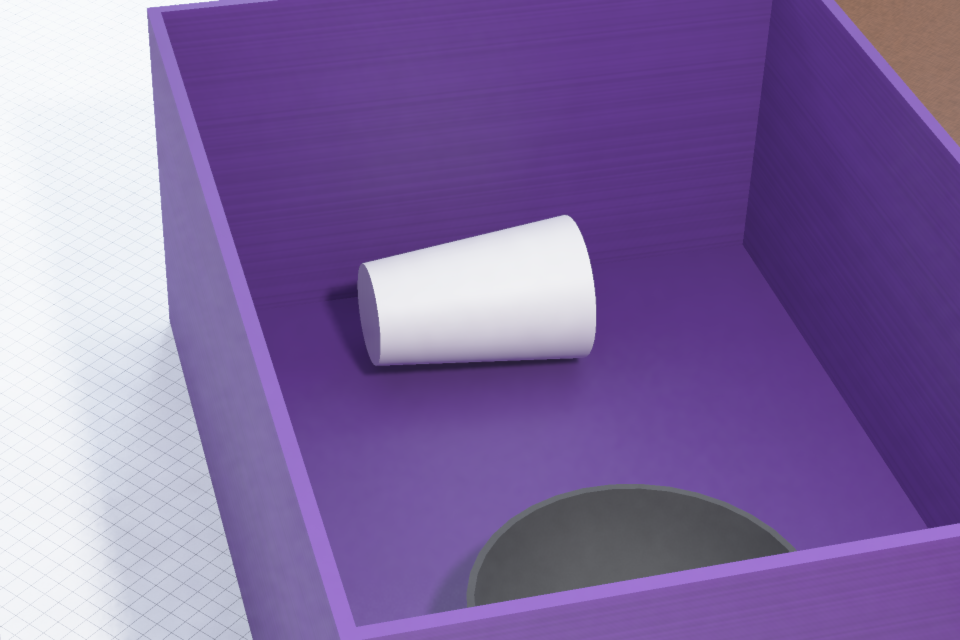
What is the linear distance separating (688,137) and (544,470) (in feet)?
0.654

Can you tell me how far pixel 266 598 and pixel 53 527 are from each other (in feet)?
0.515

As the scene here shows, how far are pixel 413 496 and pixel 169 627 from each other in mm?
126

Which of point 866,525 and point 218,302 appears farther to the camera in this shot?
point 866,525

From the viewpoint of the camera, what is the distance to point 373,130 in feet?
3.245

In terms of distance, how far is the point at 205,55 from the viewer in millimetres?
943

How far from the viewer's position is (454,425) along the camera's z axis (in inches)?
37.97

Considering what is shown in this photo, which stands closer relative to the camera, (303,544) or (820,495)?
(303,544)

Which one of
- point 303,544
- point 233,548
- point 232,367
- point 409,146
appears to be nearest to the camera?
point 303,544

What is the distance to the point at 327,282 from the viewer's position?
3.389 feet

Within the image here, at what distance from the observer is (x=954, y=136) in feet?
7.746

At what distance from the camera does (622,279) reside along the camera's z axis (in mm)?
1061

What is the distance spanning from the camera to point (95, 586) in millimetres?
878

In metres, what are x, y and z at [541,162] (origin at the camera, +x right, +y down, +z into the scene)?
(0.030, -0.076, 1.025)

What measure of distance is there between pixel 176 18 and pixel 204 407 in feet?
0.560

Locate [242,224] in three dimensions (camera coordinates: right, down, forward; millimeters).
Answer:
(-112, -45, 1000)

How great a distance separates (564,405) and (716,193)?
0.157 meters

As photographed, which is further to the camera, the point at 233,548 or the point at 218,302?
the point at 233,548

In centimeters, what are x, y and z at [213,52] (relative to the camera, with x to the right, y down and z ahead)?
(-11.8, -11.9, 94.3)

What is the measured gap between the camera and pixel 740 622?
659mm

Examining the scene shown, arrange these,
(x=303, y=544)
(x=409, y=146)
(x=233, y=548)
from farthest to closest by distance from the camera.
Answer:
(x=409, y=146) > (x=233, y=548) > (x=303, y=544)

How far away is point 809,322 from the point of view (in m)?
1.016

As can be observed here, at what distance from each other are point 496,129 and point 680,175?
0.104 m
